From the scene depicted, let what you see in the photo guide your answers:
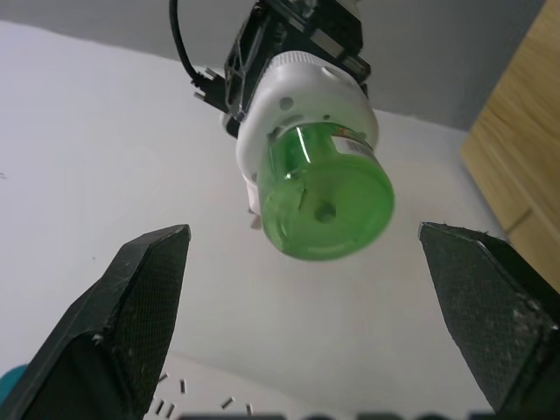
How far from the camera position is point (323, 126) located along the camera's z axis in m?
0.130

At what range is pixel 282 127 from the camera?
136 millimetres

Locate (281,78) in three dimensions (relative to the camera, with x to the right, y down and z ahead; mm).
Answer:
(0, -49, 129)

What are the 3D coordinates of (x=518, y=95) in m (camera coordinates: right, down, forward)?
(0.339, -0.161, 0.490)

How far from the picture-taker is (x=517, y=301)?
6.4cm

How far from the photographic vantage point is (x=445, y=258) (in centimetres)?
8.9

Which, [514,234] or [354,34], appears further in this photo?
[514,234]

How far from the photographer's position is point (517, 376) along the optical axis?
0.209ft

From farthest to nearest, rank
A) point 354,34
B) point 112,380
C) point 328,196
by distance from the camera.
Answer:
point 354,34 → point 328,196 → point 112,380

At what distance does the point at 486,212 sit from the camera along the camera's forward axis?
1.667ft

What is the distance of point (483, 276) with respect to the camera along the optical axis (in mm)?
74

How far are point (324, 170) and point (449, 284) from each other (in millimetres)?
51

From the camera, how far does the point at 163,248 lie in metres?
0.080

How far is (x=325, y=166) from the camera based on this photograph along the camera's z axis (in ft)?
0.375

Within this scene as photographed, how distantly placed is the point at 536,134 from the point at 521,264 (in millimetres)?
471

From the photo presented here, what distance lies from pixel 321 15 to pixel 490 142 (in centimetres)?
47.9

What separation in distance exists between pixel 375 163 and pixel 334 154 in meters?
0.016

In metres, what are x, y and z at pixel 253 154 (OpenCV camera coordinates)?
(-0.011, -0.022, 0.142)

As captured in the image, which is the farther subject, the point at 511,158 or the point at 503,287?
the point at 511,158

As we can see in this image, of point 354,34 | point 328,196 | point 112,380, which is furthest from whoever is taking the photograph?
point 354,34

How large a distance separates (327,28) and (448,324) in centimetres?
14.0

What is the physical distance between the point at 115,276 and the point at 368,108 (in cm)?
11.5

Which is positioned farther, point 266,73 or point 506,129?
point 506,129
